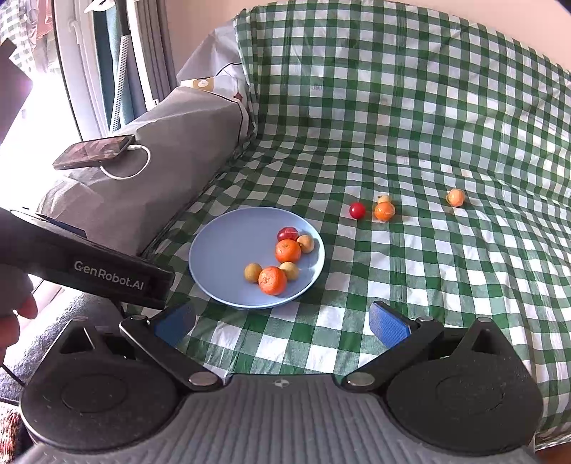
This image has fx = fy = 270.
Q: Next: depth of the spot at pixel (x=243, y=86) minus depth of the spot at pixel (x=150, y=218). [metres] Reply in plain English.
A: From the camera, the spot at pixel (x=243, y=86) is more distant than the spot at pixel (x=150, y=218) by 0.230 m.
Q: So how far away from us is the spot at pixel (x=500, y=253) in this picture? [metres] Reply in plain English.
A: The depth of the spot at pixel (x=500, y=253) is 0.373 m.
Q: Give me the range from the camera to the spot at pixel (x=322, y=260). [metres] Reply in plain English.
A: Seen from the camera, the spot at pixel (x=322, y=260) lies at a depth of 0.357 m.
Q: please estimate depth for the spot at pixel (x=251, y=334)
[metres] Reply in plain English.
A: From the lens, the spot at pixel (x=251, y=334) is about 0.304 m away.
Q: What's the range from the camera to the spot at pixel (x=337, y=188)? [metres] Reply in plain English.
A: The spot at pixel (x=337, y=188) lies at roughly 0.513 m from the camera.
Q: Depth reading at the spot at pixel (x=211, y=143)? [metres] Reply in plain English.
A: The spot at pixel (x=211, y=143) has a depth from the camera of 0.495 m.
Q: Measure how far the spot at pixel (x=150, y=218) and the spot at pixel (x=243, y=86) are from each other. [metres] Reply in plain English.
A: In the real scene, the spot at pixel (x=150, y=218) and the spot at pixel (x=243, y=86) are separated by 0.435 m, point to point.
